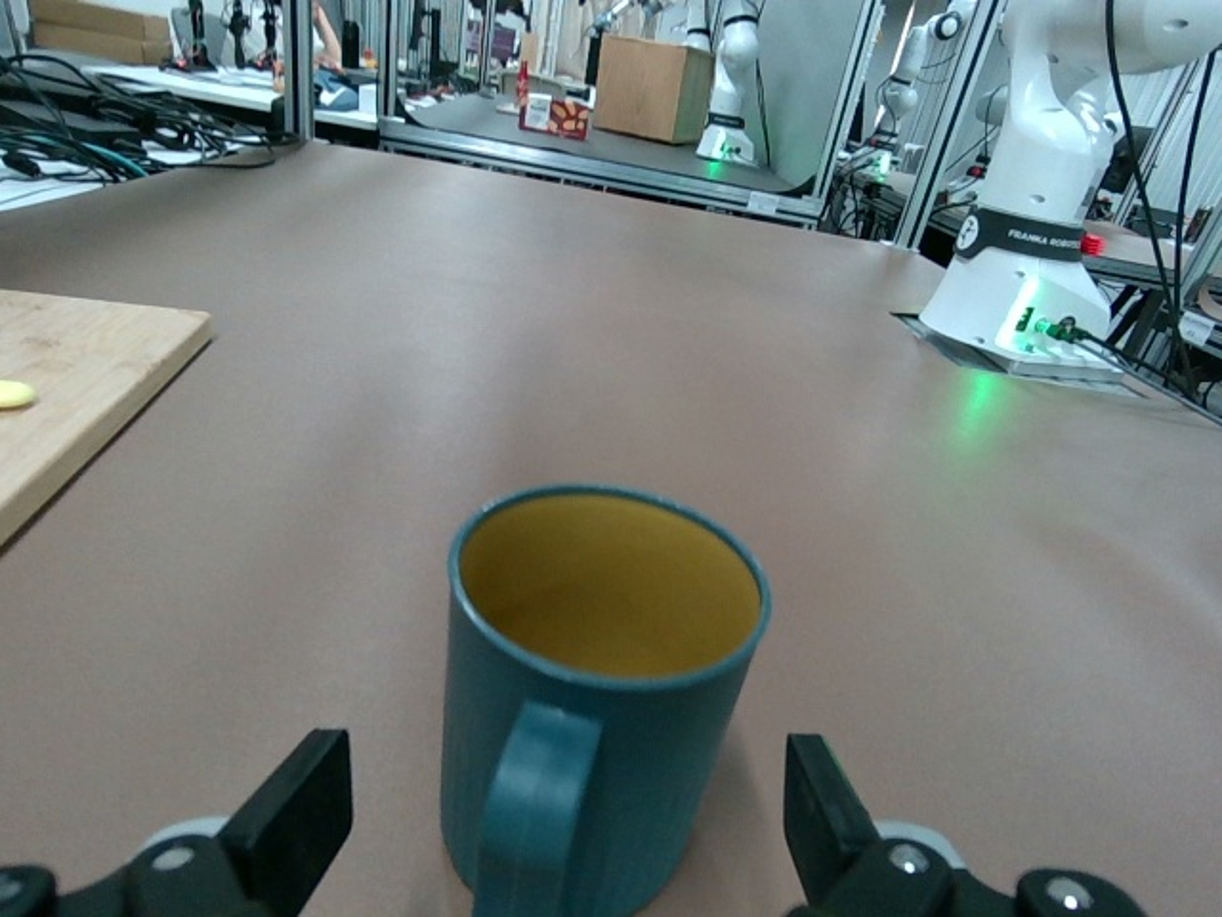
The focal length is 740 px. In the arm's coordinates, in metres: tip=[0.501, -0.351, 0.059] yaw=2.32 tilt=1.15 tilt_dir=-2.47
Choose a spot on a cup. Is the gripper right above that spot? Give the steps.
Cup: pixel (608, 610)
Where the gripper would land: (570, 746)
Offset right in the picture ~ 0.011 m
Offset up in the picture ~ 0.066 m
Picture right, in the arm's axes = (cos(yaw), sin(yaw)) = (cos(2.32), sin(2.32)) = (-0.681, 0.732)
Picture up, in the arm's axes = (-sin(yaw), cos(yaw)) = (-0.732, -0.681)
Move = offset right * picture right + offset up * picture up = 0.011 * (-0.681, 0.732) + 0.066 * (-0.732, -0.681) = (-0.056, -0.037) m
Target = tip + move = (0.501, -0.351) + (-0.056, -0.037) = (0.445, -0.388) m
Length of the move = sqrt((-0.056)**2 + (-0.037)**2) = 0.067 m
Lined up (within 0.02 m)? 0.067 >= 0.02, so no
